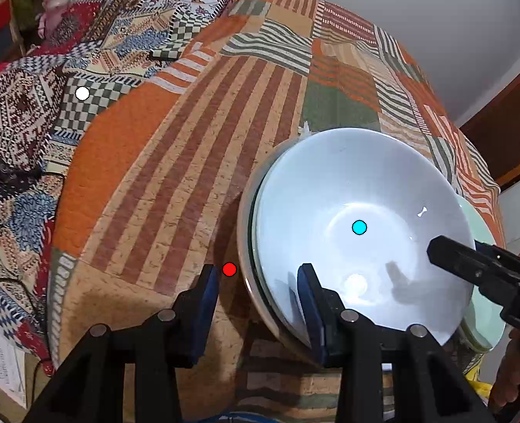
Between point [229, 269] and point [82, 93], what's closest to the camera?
Point [229, 269]
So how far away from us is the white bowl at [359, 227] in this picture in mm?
159 millimetres
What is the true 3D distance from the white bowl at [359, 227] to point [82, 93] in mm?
431 millimetres
